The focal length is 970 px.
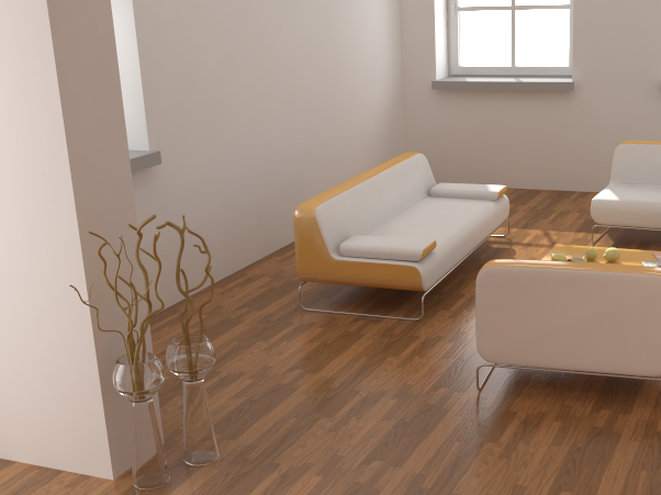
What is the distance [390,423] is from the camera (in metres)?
4.40

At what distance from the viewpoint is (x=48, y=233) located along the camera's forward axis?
3.85 m

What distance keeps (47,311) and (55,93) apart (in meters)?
0.88

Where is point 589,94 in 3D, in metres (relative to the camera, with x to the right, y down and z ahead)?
(2.31, -1.37, 8.63)

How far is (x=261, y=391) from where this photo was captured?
485 cm

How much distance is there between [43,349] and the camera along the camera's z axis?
403 cm

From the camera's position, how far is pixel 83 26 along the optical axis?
12.3 ft

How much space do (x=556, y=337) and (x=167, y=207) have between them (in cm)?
278

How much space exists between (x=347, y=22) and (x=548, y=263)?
4.42m

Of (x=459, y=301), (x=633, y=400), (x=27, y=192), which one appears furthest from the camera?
(x=459, y=301)

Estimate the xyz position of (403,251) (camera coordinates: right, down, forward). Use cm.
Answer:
(43, 3, 568)

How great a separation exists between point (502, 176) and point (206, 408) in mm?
5682

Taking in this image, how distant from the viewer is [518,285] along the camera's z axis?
14.5ft

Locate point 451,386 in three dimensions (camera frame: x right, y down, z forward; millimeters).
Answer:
(599, 689, 4757)

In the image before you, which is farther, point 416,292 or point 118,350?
point 416,292

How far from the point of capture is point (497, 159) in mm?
9171

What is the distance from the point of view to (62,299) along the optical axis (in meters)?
3.92

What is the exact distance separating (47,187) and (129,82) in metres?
2.25

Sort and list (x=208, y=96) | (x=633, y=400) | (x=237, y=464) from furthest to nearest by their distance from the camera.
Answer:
(x=208, y=96) → (x=633, y=400) → (x=237, y=464)

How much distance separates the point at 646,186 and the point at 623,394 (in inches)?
125

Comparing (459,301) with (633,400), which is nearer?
(633,400)

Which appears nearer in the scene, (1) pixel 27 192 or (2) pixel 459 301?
(1) pixel 27 192

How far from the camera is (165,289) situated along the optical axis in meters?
6.20
